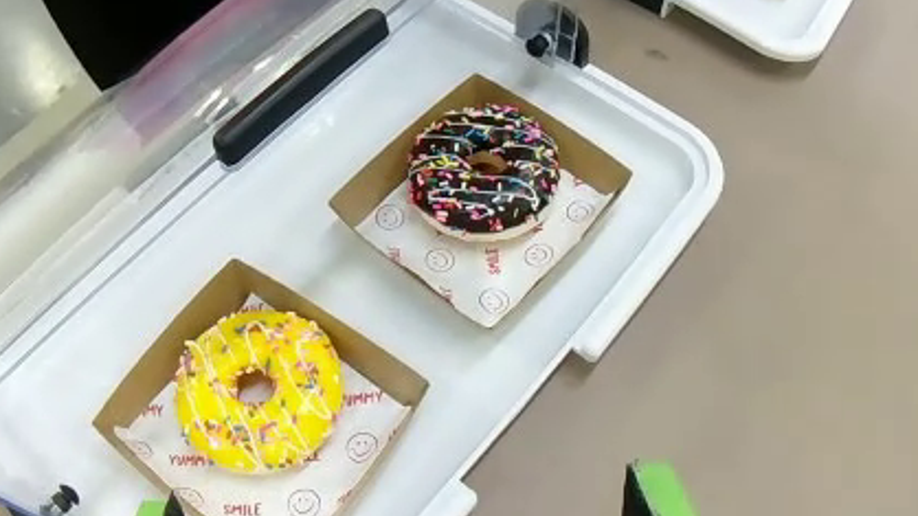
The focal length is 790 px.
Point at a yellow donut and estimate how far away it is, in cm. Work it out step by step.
Pixel: (269, 435)
Opposite edges: (176, 393), (341, 393)
Size in the image = 341 − 176 = 165 px
Physical size ≈ 9.1 cm
Depth = focal length × physical size / size in the image = 790 × 9.1 / 165 = 43.6 cm
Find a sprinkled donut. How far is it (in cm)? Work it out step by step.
Pixel: (484, 165)
Opposite edges: (409, 171), (558, 171)
Size in the image = 558 − 409 = 149 px
Physical size ≈ 9.0 cm
Depth = focal length × physical size / size in the image = 790 × 9.0 / 149 = 47.7 cm
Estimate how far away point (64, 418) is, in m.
0.451
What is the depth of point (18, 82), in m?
1.896
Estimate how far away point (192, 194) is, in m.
0.311
